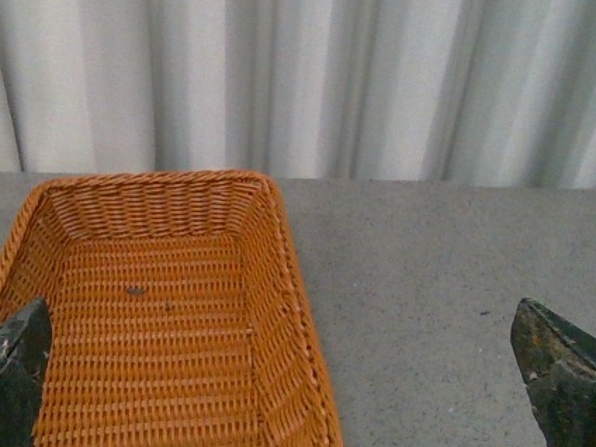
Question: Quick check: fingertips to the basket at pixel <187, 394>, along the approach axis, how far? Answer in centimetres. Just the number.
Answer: 20.6

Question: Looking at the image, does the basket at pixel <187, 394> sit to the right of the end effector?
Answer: no

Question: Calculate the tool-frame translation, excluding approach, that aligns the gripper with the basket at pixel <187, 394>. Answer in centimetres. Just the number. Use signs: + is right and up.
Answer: -3.6, -27.1

